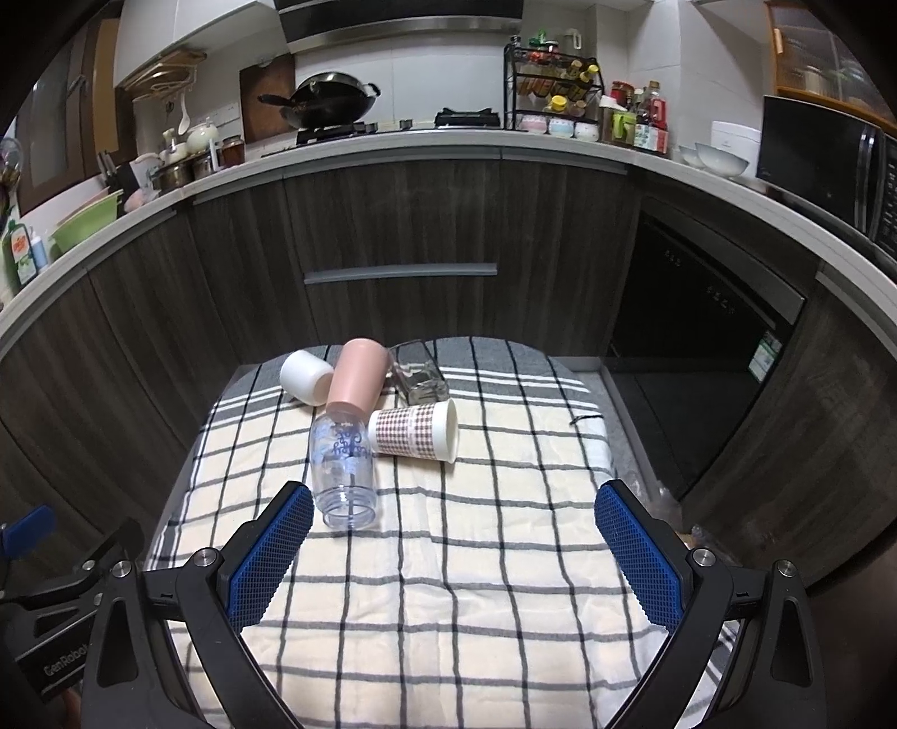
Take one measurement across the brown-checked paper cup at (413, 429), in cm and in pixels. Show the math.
Real span ≈ 5.7 cm
Opposite edges: (413, 406), (413, 457)
Span in pixels = 457 − 406 = 51 px
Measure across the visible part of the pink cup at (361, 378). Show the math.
Real span ≈ 7.0 cm
Opposite edges: (334, 368), (383, 386)
Span in pixels = √((383 − 334)² + (386 − 368)²) = 52 px
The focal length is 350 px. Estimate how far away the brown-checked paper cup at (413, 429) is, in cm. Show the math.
Distance from the camera = focal length × real span ÷ span in pixels = 350 × 5.7 ÷ 51 = 39.1 cm
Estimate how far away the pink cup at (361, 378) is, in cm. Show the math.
Distance from the camera = focal length × real span ÷ span in pixels = 350 × 7.0 ÷ 52 = 47.1 cm
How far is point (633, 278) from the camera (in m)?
0.894
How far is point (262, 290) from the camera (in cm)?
97.6
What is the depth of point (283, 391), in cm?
49.8
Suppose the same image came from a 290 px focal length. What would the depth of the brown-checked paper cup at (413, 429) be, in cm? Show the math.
Distance from the camera = focal length × real span ÷ span in pixels = 290 × 5.7 ÷ 51 = 32.4 cm
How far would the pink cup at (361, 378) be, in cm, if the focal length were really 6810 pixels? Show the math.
Distance from the camera = focal length × real span ÷ span in pixels = 6810 × 7.0 ÷ 52 = 916.7 cm
